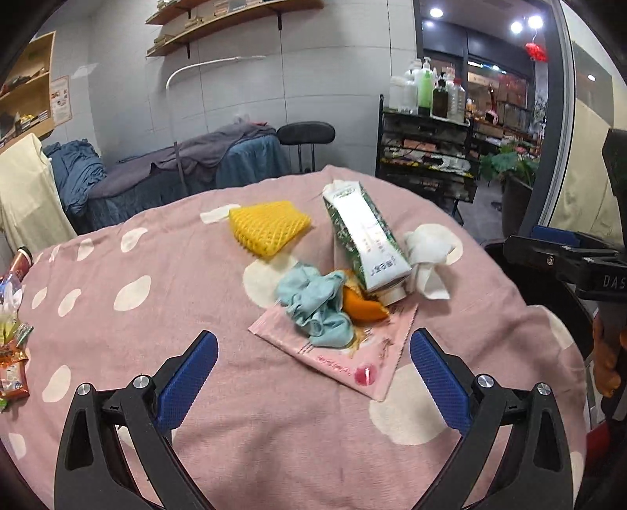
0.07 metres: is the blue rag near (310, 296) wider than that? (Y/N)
N
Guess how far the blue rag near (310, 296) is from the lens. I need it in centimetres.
20.7 centimetres
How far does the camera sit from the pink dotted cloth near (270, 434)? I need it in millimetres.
123 millimetres
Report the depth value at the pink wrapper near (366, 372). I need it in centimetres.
17.4 centimetres
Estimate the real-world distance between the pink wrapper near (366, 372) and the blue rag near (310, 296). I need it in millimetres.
81 millimetres
